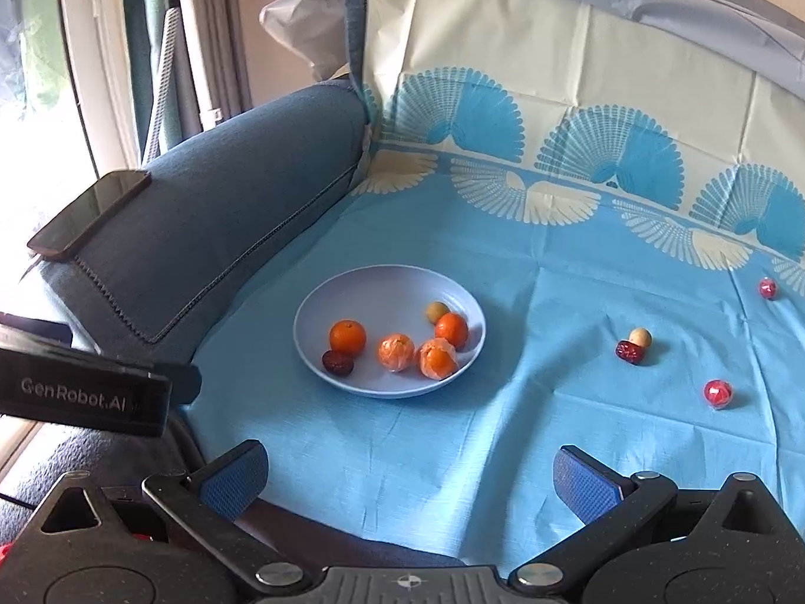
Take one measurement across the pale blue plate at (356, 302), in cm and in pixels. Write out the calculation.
Actual size ≈ 19.7 cm
Opposite edges: (292, 331), (486, 331)
Size in the image = 486 − 292 = 194 px
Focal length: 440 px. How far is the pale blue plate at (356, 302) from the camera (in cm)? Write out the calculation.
Distance from the camera = focal length × actual size ÷ size in the image = 440 × 19.7 ÷ 194 = 44.7 cm
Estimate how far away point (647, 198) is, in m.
0.67
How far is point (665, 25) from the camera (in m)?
0.49
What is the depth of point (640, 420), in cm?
38.2
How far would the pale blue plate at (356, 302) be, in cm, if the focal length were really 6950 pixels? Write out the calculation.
Distance from the camera = focal length × actual size ÷ size in the image = 6950 × 19.7 ÷ 194 = 705.7 cm
